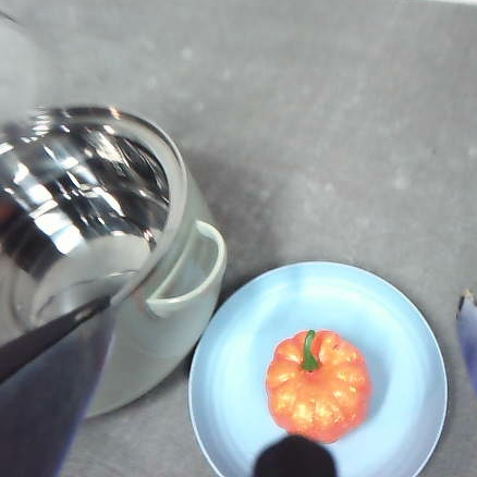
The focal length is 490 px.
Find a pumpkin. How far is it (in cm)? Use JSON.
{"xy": [318, 384], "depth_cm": 34.5}
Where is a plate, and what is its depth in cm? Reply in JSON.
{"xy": [388, 335], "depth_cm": 41.4}
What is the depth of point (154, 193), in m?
0.46
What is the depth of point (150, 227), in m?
0.48
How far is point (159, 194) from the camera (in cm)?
45.1
